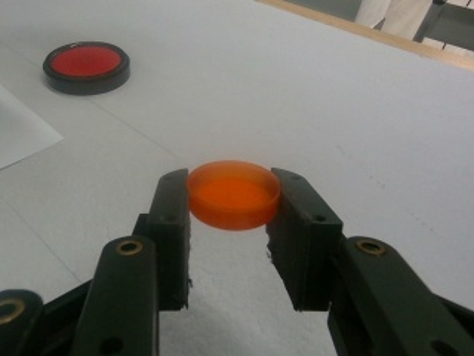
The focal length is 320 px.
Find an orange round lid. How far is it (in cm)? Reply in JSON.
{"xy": [233, 187], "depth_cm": 8.5}
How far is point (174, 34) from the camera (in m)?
0.338
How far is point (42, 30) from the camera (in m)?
0.328
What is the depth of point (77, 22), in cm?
34.5
